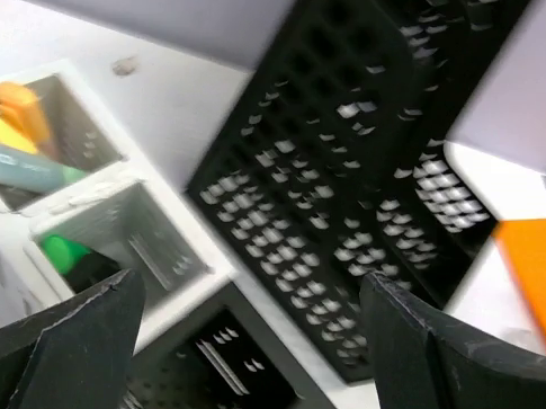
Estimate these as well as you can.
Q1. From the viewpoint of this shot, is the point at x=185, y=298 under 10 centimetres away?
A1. no

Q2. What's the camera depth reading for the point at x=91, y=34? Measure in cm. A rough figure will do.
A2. 50 centimetres

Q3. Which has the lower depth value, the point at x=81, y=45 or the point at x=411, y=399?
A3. the point at x=411, y=399

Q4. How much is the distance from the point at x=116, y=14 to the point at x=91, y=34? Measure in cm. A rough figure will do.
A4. 4 centimetres

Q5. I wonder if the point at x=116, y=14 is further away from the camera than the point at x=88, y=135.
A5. yes

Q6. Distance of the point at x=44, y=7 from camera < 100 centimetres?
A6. yes

